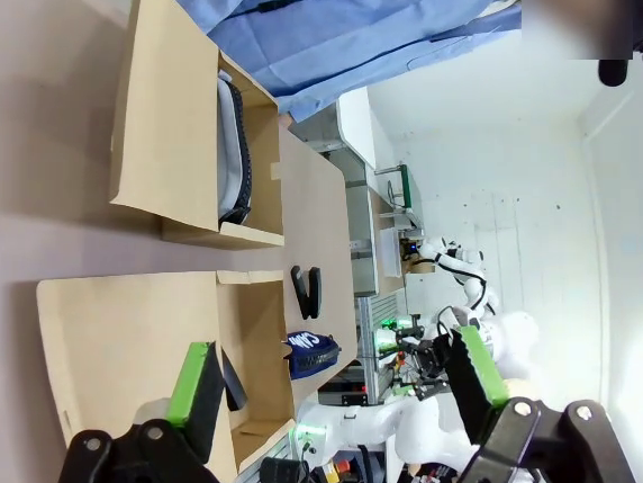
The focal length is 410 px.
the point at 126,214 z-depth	0.421 m
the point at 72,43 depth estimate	0.343 m
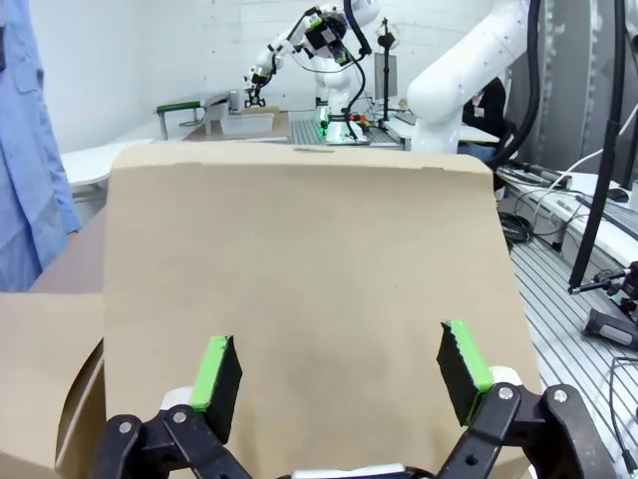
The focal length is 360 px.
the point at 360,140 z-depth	1.824 m
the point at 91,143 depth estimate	2.115 m
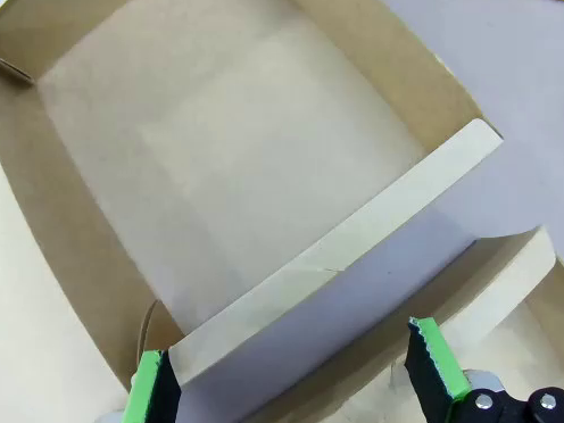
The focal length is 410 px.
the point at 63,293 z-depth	0.157 m
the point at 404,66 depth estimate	0.198 m
